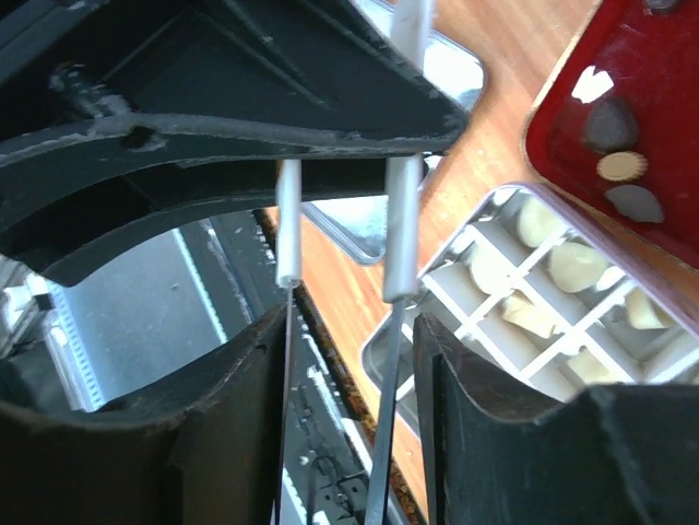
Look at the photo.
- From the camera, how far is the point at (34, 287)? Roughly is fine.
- about 33 inches
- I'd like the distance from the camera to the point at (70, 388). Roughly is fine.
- about 33 inches
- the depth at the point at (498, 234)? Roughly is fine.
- about 12 inches
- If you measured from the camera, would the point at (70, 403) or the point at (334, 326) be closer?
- the point at (334, 326)
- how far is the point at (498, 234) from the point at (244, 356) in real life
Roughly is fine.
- about 9 inches
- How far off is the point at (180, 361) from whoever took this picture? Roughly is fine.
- about 24 inches
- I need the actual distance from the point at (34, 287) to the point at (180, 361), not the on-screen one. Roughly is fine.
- about 16 inches
